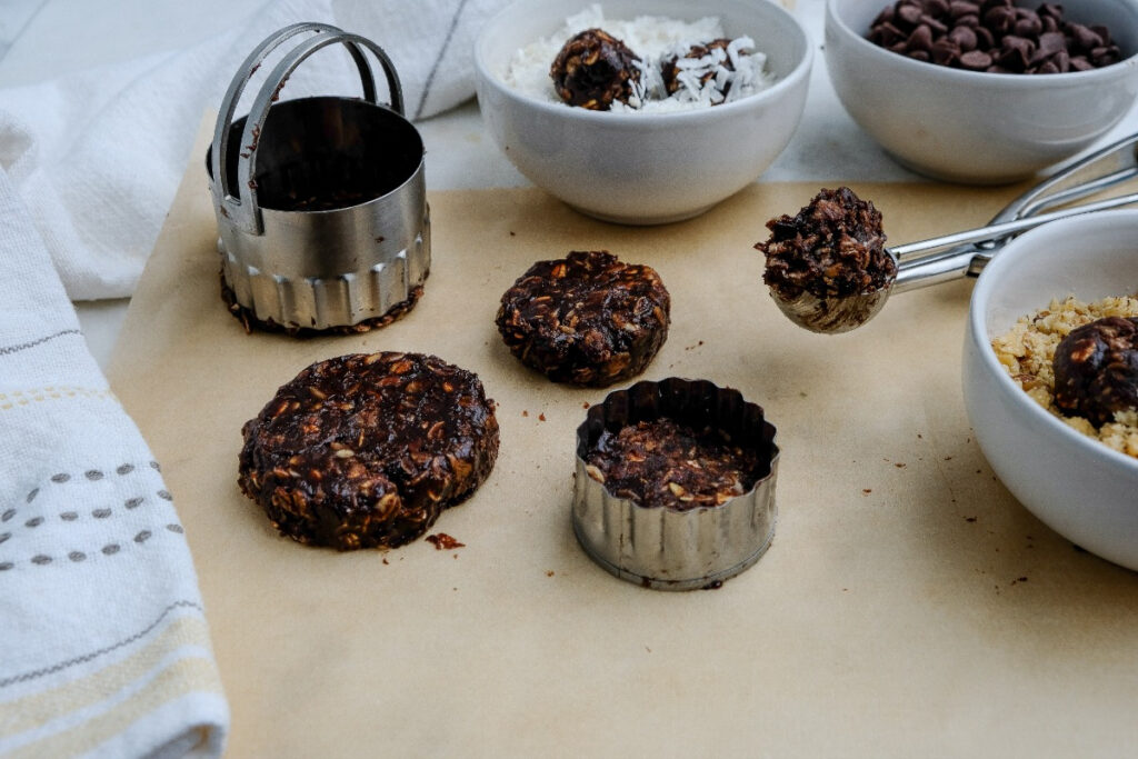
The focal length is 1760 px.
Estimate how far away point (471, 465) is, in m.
0.469
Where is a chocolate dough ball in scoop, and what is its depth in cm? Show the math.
Pixel: (828, 262)
Edge pixels: (821, 331), (837, 189)
Apparent span = √((837 - 821)² + (331 - 189)²) = 143 px
Real span ≈ 4.0 cm
Depth = focal length · real span / apparent span = 1760 · 4.0 / 143 = 49.2 cm
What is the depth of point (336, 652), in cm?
43.9
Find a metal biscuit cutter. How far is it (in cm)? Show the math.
Pixel: (320, 196)
Edge pixels: (301, 26), (331, 330)
Apparent span = √((331 - 301)² + (330 - 26)²) = 305 px
Real span ≈ 9.3 cm
Depth = focal length · real span / apparent span = 1760 · 9.3 / 305 = 53.7 cm
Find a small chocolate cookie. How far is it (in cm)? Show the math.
Pixel: (368, 448)
Edge pixels: (238, 482), (492, 415)
Apparent span = √((492 - 238)² + (482 - 415)²) = 263 px
Real span ≈ 7.0 cm
Depth = focal length · real span / apparent span = 1760 · 7.0 / 263 = 46.8 cm
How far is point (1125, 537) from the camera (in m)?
0.424
